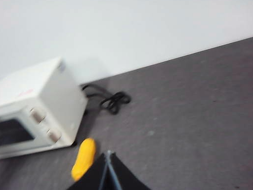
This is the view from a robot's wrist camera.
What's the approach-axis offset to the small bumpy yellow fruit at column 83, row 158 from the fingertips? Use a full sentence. Along the tool axis, the small bumpy yellow fruit at column 83, row 158 sits beyond the tool tip by 35.1 centimetres.
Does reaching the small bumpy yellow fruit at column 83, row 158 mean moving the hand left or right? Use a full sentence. To reach the small bumpy yellow fruit at column 83, row 158, the hand has to go left.
